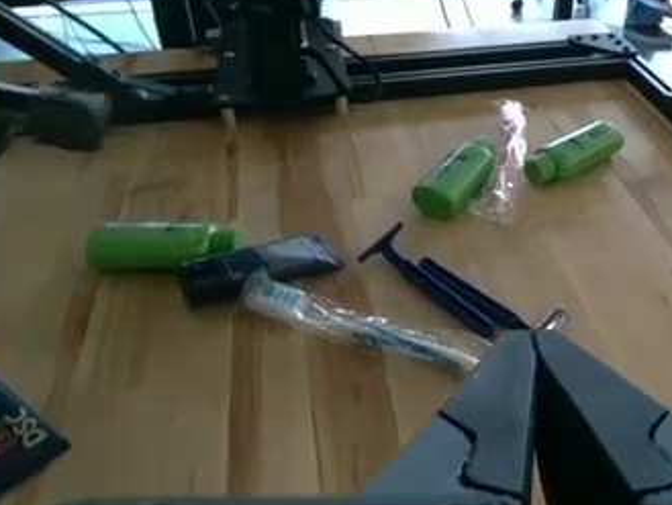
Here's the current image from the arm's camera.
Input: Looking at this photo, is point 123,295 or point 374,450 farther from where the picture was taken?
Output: point 123,295
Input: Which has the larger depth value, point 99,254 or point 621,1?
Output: point 621,1
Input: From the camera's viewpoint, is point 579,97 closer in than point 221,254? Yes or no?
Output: no
